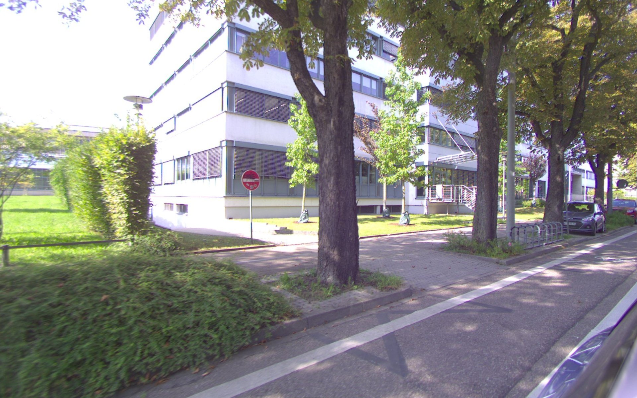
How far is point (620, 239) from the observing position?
1250cm

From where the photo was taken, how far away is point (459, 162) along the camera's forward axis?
28.9 m

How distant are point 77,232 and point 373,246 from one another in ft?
31.2

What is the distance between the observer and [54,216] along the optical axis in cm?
1529

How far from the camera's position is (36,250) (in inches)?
296

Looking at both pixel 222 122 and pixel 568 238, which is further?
pixel 222 122

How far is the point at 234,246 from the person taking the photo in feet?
29.2

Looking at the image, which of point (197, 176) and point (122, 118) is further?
point (197, 176)

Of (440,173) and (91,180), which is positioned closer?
(91,180)

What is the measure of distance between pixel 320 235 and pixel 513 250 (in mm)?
6281

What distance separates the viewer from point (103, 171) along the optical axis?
27.1 ft

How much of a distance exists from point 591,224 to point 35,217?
79.8 ft

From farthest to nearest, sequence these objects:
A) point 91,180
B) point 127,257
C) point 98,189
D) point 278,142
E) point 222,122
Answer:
1. point 278,142
2. point 222,122
3. point 91,180
4. point 98,189
5. point 127,257

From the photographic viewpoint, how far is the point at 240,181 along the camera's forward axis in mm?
9523

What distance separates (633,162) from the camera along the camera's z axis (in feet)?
112

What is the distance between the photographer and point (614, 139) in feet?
59.0

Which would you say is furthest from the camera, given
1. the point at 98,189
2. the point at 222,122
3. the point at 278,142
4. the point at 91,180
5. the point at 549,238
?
the point at 278,142

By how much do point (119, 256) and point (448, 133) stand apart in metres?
26.9

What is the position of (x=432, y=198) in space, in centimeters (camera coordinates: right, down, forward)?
(931, 26, 2599)

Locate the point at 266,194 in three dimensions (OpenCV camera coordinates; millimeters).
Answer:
(-2724, -31, 18820)

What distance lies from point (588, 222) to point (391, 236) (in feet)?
31.1

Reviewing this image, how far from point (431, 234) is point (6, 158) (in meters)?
13.4

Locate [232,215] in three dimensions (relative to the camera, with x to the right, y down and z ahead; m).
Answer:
(-4.34, 1.05, 17.46)
